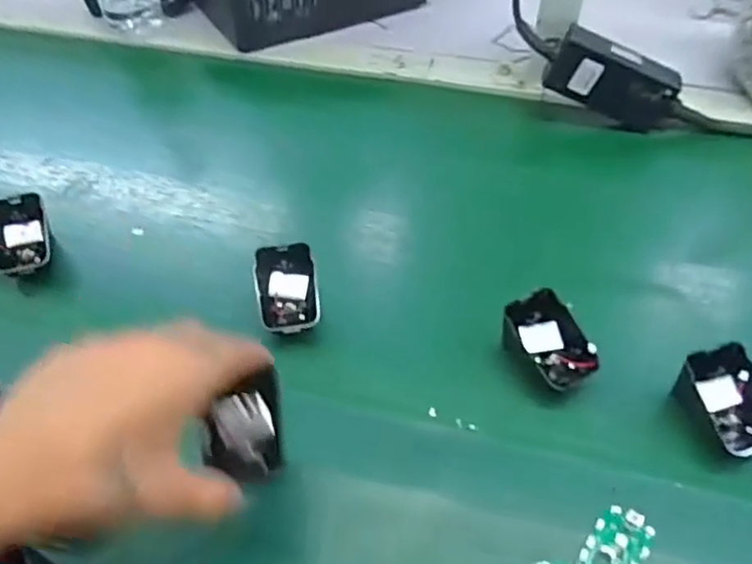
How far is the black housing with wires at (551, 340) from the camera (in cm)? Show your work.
Endpoints: (511, 301), (576, 387)
Actual size ≈ 7.5 cm
Size in pixels = sqrt((576 - 511)^2 + (387 - 301)^2) = 108 px
Focal length ≈ 650 px
Depth = focal length * actual size / size in pixels = 650 * 7.5 / 108 = 45.1 cm
